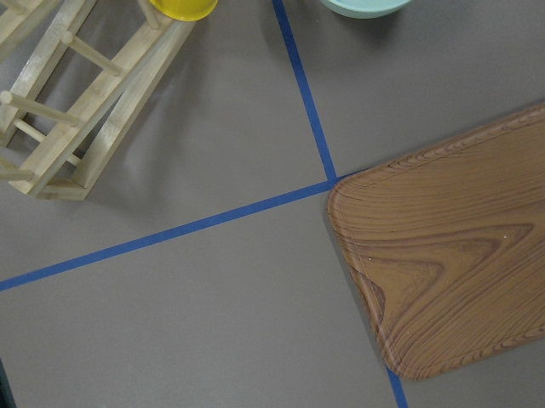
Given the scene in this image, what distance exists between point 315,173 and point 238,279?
13.4cm

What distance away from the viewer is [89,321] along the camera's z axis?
418 millimetres

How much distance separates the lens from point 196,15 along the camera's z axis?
358mm

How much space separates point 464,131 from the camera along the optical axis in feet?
1.293

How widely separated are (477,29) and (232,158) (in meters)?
0.275

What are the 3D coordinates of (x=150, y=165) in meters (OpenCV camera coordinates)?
(-0.127, -0.043, 0.411)

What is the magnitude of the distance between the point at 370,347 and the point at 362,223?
0.128 meters

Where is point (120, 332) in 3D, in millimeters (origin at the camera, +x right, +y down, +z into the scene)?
(-161, 133, 417)

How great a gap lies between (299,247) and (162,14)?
0.255m

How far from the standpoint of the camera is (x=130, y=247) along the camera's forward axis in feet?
1.360

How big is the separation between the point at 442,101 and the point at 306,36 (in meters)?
0.151

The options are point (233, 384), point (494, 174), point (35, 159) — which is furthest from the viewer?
point (233, 384)

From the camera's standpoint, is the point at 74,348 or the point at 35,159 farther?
the point at 74,348

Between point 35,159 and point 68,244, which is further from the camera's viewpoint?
point 68,244

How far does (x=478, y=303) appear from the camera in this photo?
385mm

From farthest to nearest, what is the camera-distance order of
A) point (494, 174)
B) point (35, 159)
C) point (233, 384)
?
point (233, 384) → point (494, 174) → point (35, 159)

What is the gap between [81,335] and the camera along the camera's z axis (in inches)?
16.50

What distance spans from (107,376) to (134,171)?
0.220 meters

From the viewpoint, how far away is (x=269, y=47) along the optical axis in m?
0.402

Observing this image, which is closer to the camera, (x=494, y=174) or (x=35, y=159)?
(x=35, y=159)

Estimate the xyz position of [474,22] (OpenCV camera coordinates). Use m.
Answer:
(0.200, -0.183, 0.391)

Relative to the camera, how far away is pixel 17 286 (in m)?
0.422

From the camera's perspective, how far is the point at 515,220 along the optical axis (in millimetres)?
382
